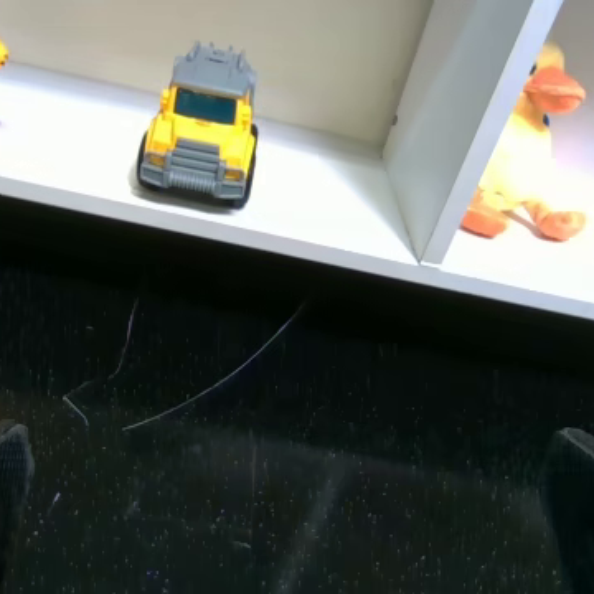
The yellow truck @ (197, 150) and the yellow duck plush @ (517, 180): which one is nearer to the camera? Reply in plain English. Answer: Of the yellow truck @ (197, 150) and the yellow duck plush @ (517, 180), nearest the camera position is the yellow truck.
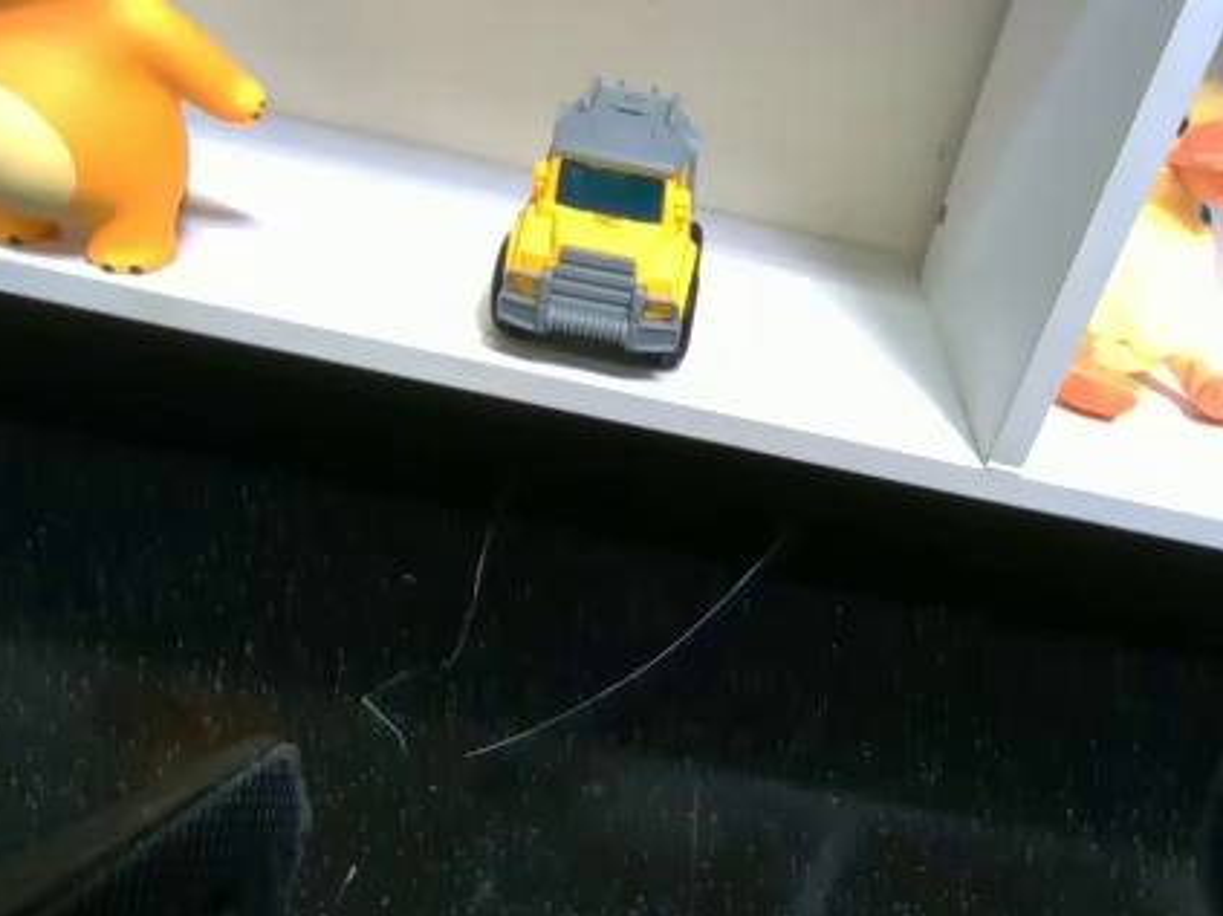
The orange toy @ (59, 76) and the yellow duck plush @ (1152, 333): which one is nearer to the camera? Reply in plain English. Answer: Of the orange toy @ (59, 76) and the yellow duck plush @ (1152, 333), nearest the camera position is the orange toy.
